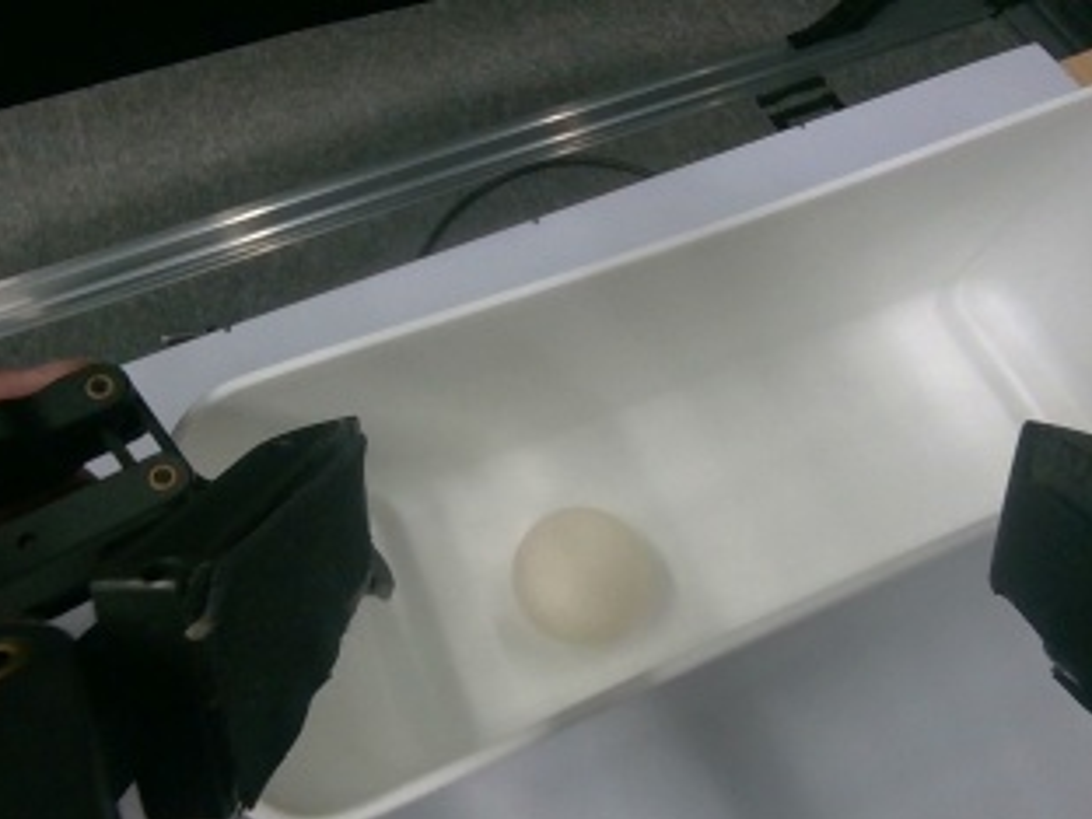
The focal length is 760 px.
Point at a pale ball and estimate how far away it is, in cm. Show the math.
Pixel: (589, 572)
Edge pixels: (523, 543), (655, 622)
Size in pixels = sqrt((655 - 523)**2 + (622 - 543)**2) = 154 px
Actual size ~ 5.1 cm
Distance = focal length * actual size / size in pixels = 760 * 5.1 / 154 = 25.2 cm
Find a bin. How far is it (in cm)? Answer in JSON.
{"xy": [841, 351], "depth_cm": 28.3}
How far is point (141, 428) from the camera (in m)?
0.153
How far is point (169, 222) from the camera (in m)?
1.178
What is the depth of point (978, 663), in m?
0.242
